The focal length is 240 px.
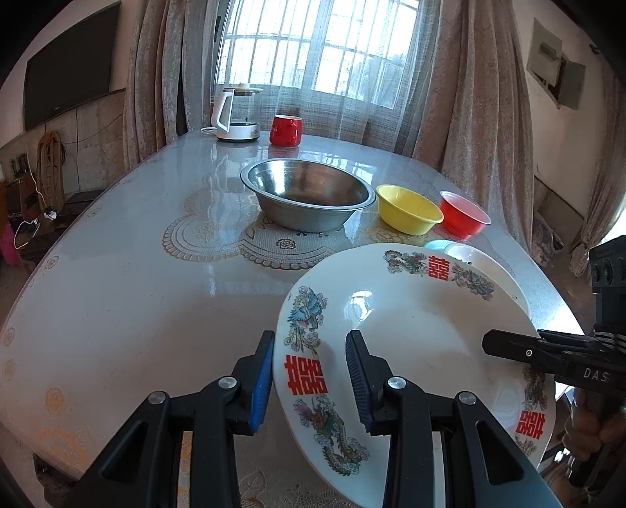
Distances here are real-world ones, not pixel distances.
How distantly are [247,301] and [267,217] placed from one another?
13.7 cm

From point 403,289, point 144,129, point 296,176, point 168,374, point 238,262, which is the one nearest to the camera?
point 168,374

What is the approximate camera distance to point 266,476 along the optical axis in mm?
102

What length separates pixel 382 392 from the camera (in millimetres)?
75

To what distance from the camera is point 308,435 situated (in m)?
0.08

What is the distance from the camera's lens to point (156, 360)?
14.1 cm

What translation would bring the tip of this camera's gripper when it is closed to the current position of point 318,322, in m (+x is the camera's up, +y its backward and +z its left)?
(0.006, -0.006, -0.004)

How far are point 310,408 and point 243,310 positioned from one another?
11.6 centimetres

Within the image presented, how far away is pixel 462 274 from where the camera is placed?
0.586ft

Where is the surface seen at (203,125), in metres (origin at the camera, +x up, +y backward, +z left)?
(0.677, -0.868, 0.494)

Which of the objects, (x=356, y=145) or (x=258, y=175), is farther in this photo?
(x=356, y=145)

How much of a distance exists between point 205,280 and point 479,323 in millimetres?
243

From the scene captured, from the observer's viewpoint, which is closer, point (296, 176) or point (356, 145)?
point (296, 176)

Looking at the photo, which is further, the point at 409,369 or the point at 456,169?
the point at 456,169

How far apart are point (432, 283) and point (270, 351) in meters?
0.14

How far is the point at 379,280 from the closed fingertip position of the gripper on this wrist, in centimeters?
7.3

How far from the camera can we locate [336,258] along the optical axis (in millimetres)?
165

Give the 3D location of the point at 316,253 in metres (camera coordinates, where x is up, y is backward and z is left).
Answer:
(0.022, -0.266, -0.005)

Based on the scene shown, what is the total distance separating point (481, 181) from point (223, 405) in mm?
1262

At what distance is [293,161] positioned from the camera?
342mm

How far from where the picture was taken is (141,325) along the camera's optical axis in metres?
0.16

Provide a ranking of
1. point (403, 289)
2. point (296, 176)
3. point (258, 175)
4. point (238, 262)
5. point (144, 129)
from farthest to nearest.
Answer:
point (144, 129)
point (296, 176)
point (258, 175)
point (238, 262)
point (403, 289)

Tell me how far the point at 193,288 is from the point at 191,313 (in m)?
0.03

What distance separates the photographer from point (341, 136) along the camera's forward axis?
102.7 centimetres

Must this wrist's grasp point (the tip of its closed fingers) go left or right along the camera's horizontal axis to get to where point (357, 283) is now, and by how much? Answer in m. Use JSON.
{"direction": "right", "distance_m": 0.033}

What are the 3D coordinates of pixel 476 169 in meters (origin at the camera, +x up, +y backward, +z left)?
(0.490, -0.858, -0.780)

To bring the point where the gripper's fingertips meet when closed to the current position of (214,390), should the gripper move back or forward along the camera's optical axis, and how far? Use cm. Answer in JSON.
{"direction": "back", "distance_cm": 5.8}
